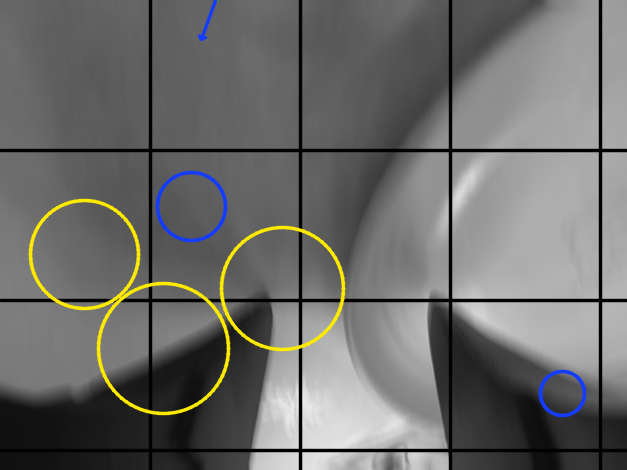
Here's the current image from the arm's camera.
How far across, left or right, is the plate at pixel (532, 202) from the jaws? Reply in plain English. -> Compared with the fingertips, the plate at pixel (532, 202) sits off to the side by 6.0 centimeters right.
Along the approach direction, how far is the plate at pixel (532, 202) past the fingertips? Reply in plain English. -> The forward offset of the plate at pixel (532, 202) from the gripper's fingertips along the gripper's pointing direction is 1.9 centimeters.
